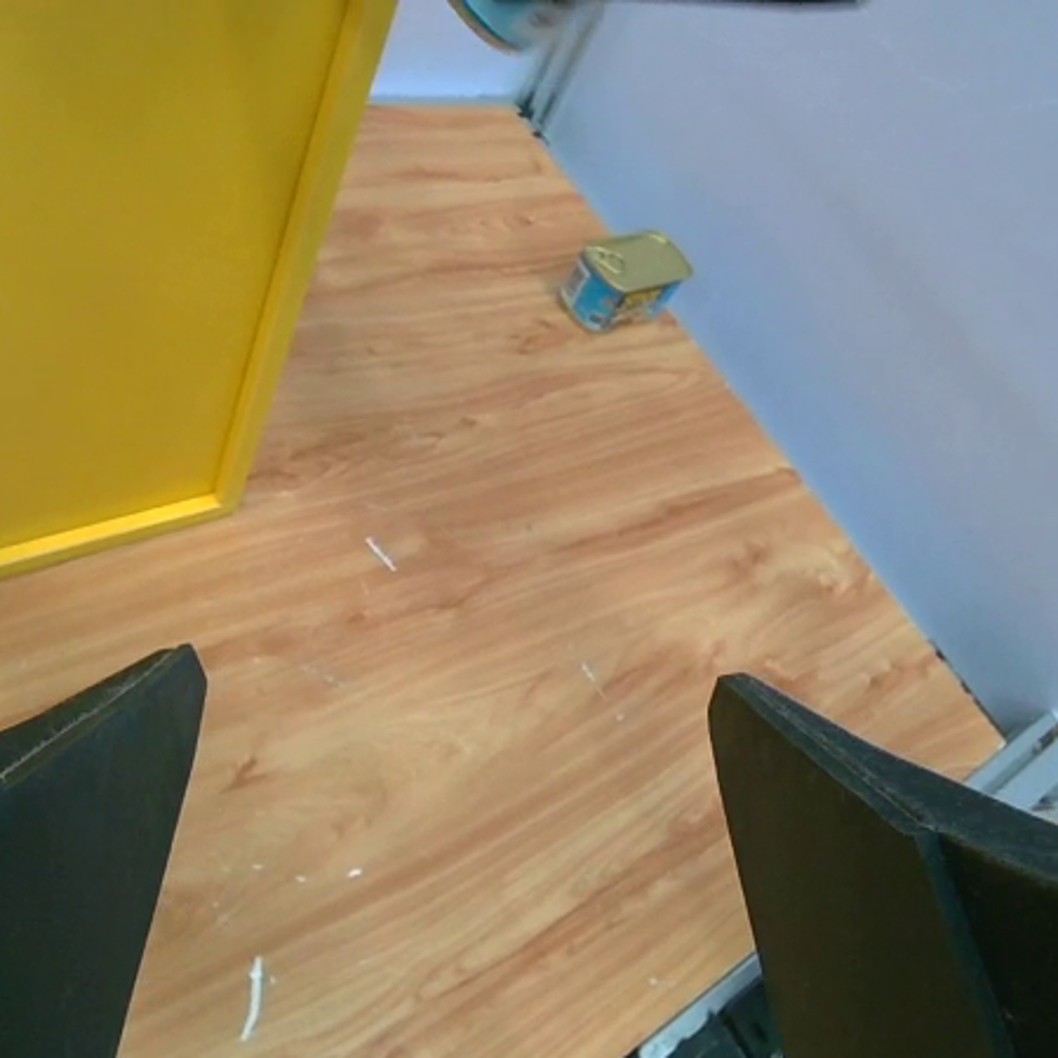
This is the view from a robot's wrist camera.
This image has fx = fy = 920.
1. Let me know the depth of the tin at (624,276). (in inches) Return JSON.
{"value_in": 27.8}
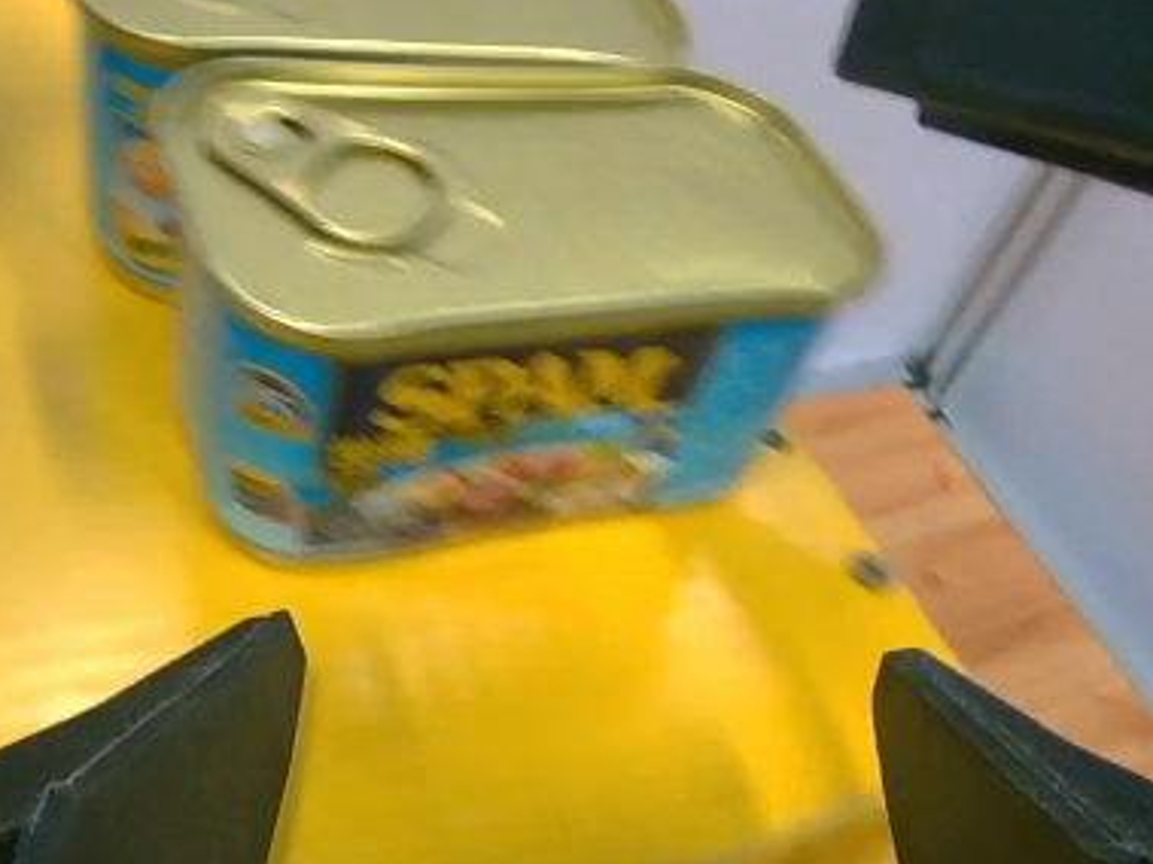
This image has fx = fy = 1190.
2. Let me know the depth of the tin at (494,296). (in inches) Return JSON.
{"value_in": 5.9}
